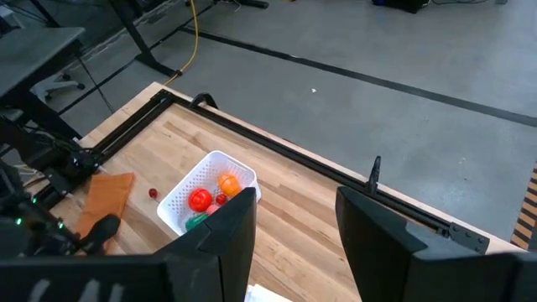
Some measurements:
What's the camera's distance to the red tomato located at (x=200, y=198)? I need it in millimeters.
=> 620
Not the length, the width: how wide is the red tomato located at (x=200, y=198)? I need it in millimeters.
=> 52
